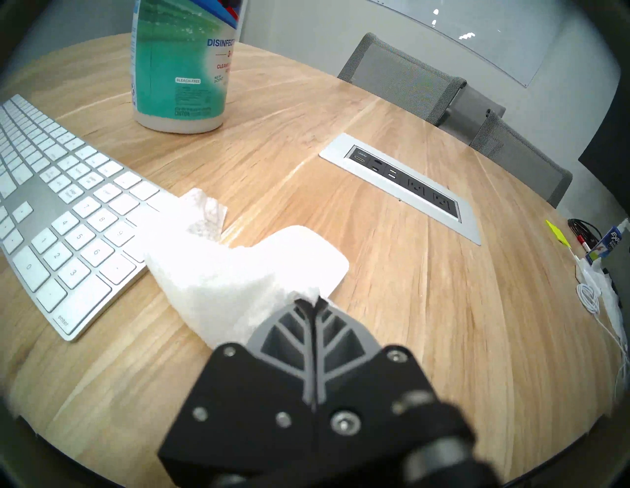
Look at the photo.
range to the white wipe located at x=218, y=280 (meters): 0.120
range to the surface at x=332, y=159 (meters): 0.313
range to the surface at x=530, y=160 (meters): 0.734
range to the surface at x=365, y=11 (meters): 1.787
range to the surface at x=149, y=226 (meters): 0.145
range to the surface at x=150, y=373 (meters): 0.103
